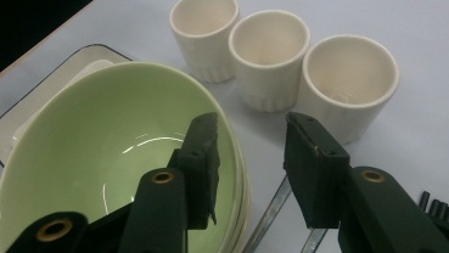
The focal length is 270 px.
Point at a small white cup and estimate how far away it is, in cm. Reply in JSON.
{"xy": [205, 15], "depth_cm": 25.4}
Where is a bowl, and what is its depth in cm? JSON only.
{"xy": [104, 134], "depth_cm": 17.1}
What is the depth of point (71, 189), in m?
0.164
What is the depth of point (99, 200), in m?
0.173
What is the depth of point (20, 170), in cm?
14.0
